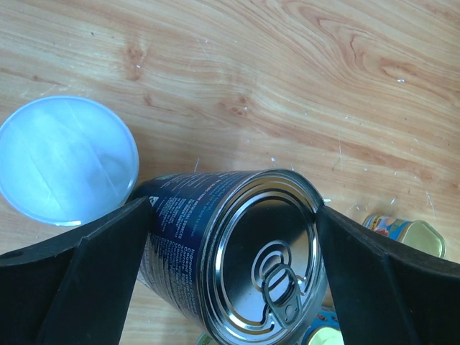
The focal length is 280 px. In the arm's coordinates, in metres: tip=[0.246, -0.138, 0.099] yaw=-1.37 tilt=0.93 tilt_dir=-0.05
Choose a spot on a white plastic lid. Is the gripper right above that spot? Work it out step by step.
White plastic lid: at (69, 157)
Spot straight below the gripper: (233, 210)
Error right in the picture ≈ -0.082 m
Error up in the picture ≈ 0.026 m
Picture right, in the arm's axes = (cos(yaw), sin(yaw)) = (cos(-1.37), sin(-1.37)) = (0.199, -0.980)
Picture up, in the arm's axes = (-sin(yaw), cos(yaw)) = (0.980, 0.199)
Move = error right · picture right + error up · picture up = -0.082 · (0.199, -0.980) + 0.026 · (0.980, 0.199) = (0.009, 0.086) m
Goal = tip + move = (0.246, -0.138) + (0.009, 0.086) = (0.255, -0.052) m
Distance to move = √(0.009² + 0.086²) = 0.086 m
Lined up (within 0.02 m)? 0.086 ≥ 0.02, so no
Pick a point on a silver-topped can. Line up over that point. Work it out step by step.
Silver-topped can: at (232, 255)
Spot straight below the gripper: (233, 210)
Error right in the picture ≈ -0.008 m
Error up in the picture ≈ -0.016 m
Picture right, in the arm's axes = (cos(yaw), sin(yaw)) = (cos(-1.37), sin(-1.37)) = (0.199, -0.980)
Picture up, in the arm's axes = (-sin(yaw), cos(yaw)) = (0.980, 0.199)
Move = error right · picture right + error up · picture up = -0.008 · (0.199, -0.980) + (-0.016) · (0.980, 0.199) = (-0.017, 0.005) m
Goal = tip + move = (0.246, -0.138) + (-0.017, 0.005) = (0.229, -0.133) m
Distance to move = √((-0.017)² + 0.005²) = 0.018 m
Lined up to begin with (within 0.02 m)? 0.018 < 0.02, so yes
